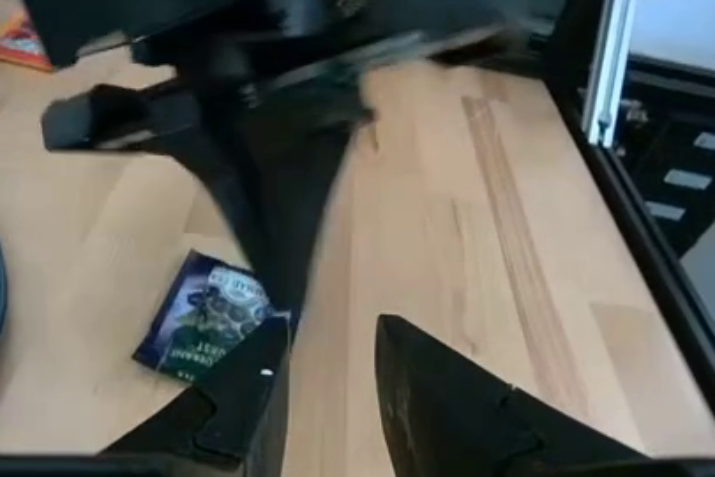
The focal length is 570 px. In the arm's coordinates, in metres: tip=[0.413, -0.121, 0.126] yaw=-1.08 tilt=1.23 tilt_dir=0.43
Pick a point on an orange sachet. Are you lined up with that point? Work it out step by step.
Orange sachet: at (15, 43)
Spot straight below the gripper: below the image
Error right in the image ≈ -0.197 m
Error up in the image ≈ 0.356 m
Image right, in the arm's axes = (cos(yaw), sin(yaw)) = (cos(-1.08), sin(-1.08)) = (0.471, -0.882)
Image up, in the arm's axes = (-sin(yaw), cos(yaw)) = (0.882, 0.471)
Move = error right × image right + error up × image up = -0.197 × (0.471, -0.882) + 0.356 × (0.882, 0.471) = (0.221, 0.341) m
Goal = tip + move = (0.413, -0.121) + (0.221, 0.341) = (0.634, 0.220) m
Length of the move = √(0.221² + 0.341²) = 0.406 m
Lined up (within 0.02 m)? 0.406 ≥ 0.02, so no
